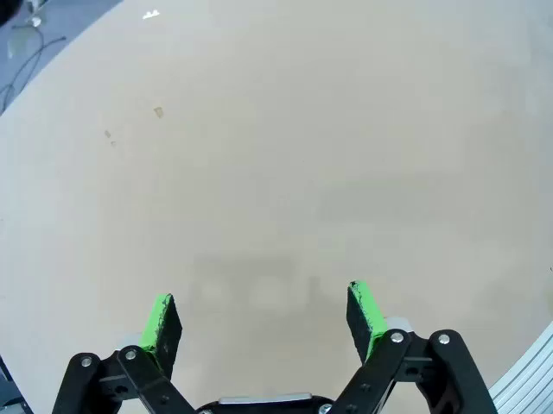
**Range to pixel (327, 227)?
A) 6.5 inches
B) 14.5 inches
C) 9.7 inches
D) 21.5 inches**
C

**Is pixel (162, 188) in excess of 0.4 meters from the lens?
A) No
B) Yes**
A

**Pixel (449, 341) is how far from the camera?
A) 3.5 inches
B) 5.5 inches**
A

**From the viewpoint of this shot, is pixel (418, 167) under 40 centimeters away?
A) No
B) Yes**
B

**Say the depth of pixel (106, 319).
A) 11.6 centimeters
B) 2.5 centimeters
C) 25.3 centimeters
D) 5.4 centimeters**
C

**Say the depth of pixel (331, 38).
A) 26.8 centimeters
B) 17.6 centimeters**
A

